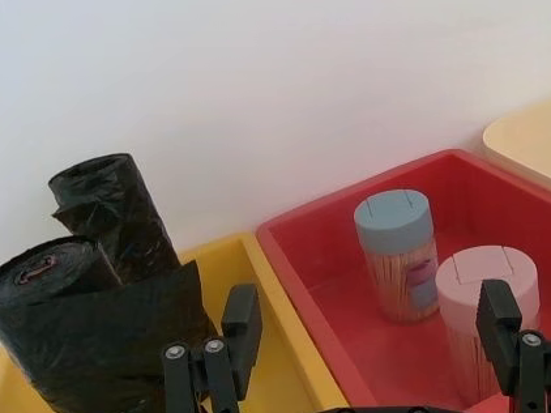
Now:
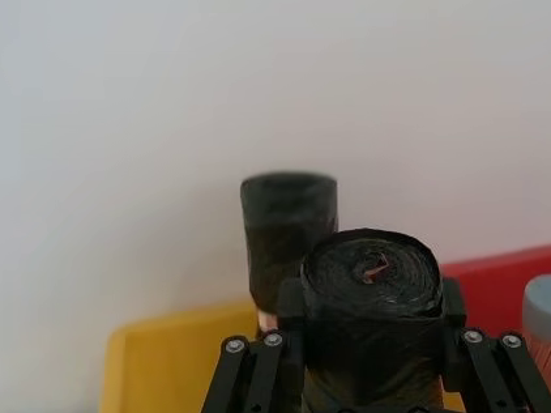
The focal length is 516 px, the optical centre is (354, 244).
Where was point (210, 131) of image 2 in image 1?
[20, 136]
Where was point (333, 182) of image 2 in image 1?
[136, 156]
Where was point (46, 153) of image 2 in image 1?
out of view
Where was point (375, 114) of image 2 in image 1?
[170, 84]
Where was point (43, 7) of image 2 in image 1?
out of view
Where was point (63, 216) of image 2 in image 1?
out of view
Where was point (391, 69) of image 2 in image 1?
[169, 40]
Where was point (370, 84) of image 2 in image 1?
[153, 58]
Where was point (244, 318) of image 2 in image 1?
hidden
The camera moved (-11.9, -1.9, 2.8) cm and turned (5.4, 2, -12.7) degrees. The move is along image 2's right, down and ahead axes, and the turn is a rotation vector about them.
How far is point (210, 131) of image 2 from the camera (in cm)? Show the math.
Same point in image 1: (20, 136)
Lens distortion: small
Corrected for the turn = (20, 136) rotated by (-5.4, -2, 12.7) degrees = (29, 111)
Shift in x = 29 − 210 = -181 px
Pixels from centre = 29 − 354 = -325 px
Depth = (focal length × move right − pixels from centre × move ahead) ÷ shift = (516 × (-11.9) − (-325) × 2.8) ÷ (-181) = (-6140.4 − (-910)) ÷ (-181) = -5230.4 ÷ (-181) = 28.9 cm
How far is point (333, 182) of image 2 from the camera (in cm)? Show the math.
Same point in image 1: (136, 156)
Lens distortion: small
Corrected for the turn = (136, 156) rotated by (-5.4, -2, 12.7) degrees = (138, 157)
Shift in x = 138 − 333 = -195 px
Pixels from centre = 138 − 354 = -216 px
Depth = (focal length × move right − pixels from centre × move ahead) ÷ shift = (516 × (-11.9) − (-216) × 2.8) ÷ (-195) = (-6140.4 − (-604.8)) ÷ (-195) = -5535.6 ÷ (-195) = 28.4 cm
